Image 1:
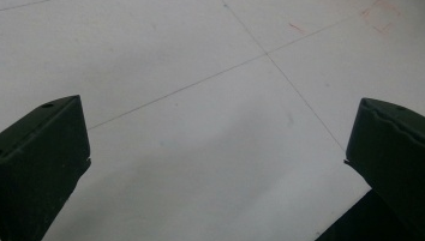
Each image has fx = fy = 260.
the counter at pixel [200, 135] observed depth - 14.2 centimeters.
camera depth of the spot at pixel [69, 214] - 10.8 centimeters.
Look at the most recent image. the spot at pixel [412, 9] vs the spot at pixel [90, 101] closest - The spot at pixel [90, 101].
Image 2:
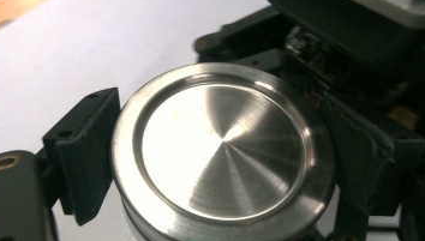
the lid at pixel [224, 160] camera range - 7.9 centimeters.
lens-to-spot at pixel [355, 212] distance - 9.4 centimeters.
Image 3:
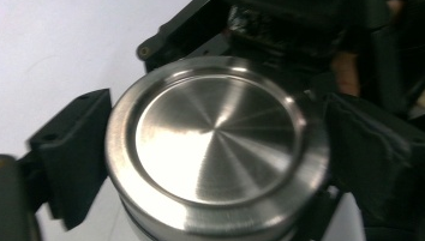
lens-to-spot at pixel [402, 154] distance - 6.7 centimeters.
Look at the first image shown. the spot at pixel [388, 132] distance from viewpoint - 7.0 centimeters.
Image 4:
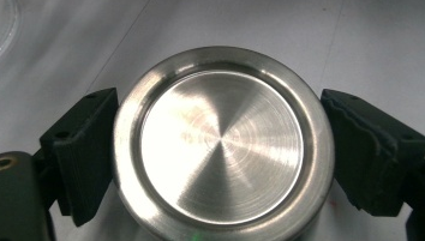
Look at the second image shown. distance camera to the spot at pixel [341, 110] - 8.6 centimeters.
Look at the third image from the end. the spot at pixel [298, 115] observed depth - 8.9 centimeters.
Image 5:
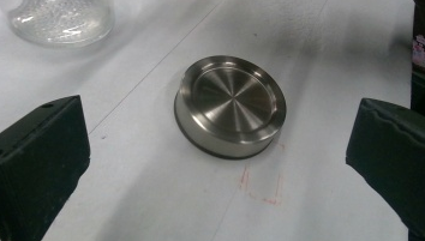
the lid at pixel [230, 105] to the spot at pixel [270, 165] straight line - 4.7 centimeters.
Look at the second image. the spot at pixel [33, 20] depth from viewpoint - 34.1 centimeters.
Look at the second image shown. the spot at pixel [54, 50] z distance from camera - 30.9 centimeters.
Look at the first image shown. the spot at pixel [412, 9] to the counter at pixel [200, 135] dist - 25.4 centimeters.
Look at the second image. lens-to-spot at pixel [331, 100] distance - 9.1 centimeters.
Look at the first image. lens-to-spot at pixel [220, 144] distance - 14.2 centimeters.
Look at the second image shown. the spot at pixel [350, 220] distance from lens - 9.8 centimeters.
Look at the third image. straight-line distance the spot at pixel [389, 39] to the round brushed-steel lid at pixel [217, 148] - 8.8 centimeters.
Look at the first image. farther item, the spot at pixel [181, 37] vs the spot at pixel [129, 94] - The spot at pixel [181, 37].
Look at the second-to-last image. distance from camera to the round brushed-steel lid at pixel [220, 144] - 7.6 centimeters.
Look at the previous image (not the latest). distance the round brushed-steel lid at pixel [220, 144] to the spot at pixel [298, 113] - 2.5 centimeters.
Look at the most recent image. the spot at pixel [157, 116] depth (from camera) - 16.8 centimeters.
